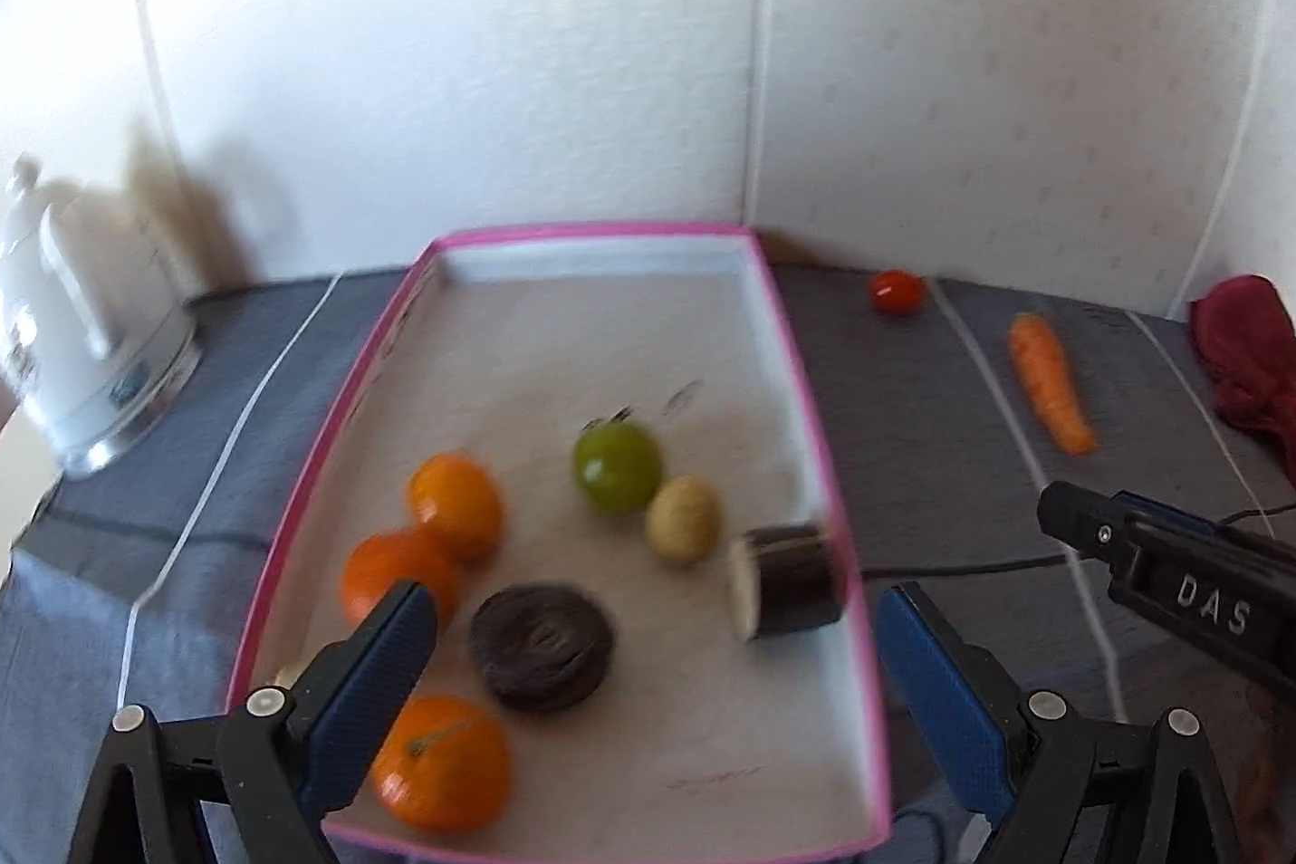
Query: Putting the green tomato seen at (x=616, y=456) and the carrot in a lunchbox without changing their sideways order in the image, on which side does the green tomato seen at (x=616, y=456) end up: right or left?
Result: left
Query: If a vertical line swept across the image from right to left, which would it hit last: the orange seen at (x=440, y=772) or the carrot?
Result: the orange
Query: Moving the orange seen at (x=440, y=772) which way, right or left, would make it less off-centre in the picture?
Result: right
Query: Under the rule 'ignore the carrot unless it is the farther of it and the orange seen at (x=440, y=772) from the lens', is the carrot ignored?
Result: no
